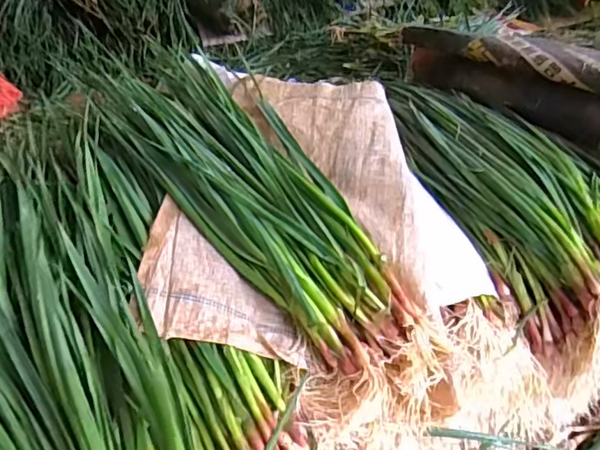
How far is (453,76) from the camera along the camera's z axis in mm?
1112

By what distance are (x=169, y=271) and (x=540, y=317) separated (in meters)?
0.487

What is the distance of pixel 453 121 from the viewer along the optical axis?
34.65 inches

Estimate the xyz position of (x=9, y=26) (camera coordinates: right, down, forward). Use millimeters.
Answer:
(-885, -604, 1684)

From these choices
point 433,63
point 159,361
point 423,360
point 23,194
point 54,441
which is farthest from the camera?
point 433,63

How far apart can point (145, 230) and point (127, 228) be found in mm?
21

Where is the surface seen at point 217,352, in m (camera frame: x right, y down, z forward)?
(-0.081, 0.125, 0.540)

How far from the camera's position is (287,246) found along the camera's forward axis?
0.618m

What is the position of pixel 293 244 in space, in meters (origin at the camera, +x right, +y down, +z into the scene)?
(-0.008, 0.022, 0.621)

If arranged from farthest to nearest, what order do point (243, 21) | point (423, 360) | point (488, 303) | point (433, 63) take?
point (243, 21) → point (433, 63) → point (488, 303) → point (423, 360)

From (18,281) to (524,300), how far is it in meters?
0.607

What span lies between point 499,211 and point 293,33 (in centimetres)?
150.4

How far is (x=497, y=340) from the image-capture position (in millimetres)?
655

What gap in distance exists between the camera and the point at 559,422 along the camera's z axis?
789 mm

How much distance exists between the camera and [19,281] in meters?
0.546

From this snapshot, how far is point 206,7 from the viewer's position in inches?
75.11

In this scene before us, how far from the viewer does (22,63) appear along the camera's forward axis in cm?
173.9

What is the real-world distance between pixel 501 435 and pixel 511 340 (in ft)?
0.541

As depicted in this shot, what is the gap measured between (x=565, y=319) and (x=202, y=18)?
166.3cm

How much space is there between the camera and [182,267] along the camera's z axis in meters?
0.585

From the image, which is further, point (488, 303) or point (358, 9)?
point (358, 9)

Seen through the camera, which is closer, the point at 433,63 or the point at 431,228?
the point at 431,228

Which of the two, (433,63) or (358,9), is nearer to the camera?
(433,63)
